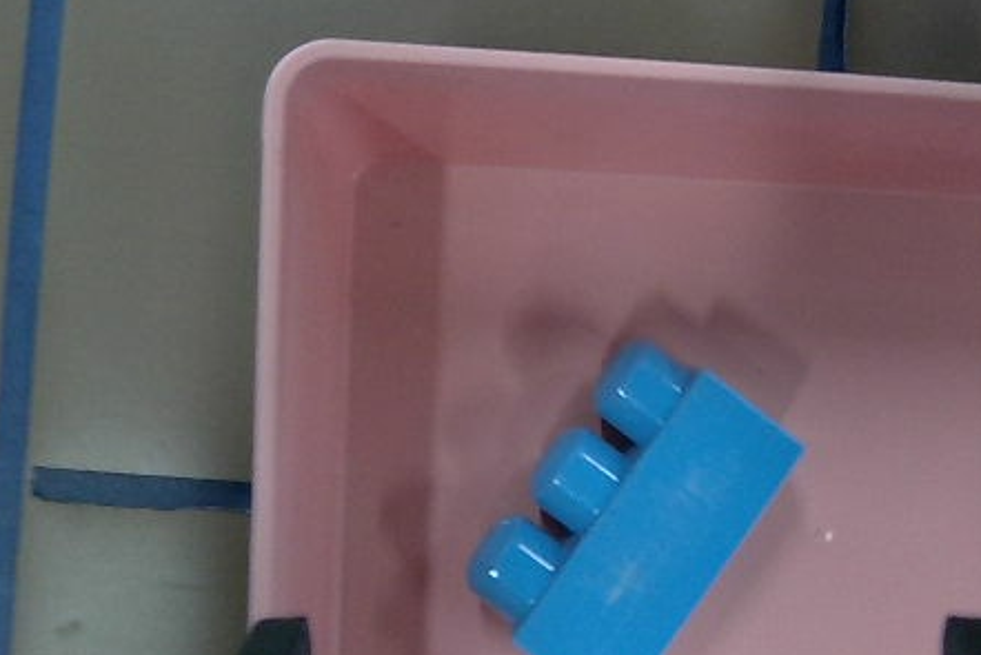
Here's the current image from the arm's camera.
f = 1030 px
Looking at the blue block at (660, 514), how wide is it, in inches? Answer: That'd be about 2 inches.
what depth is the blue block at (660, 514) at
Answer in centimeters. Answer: Around 29 centimeters.
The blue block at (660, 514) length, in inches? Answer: Somewhere around 4 inches.
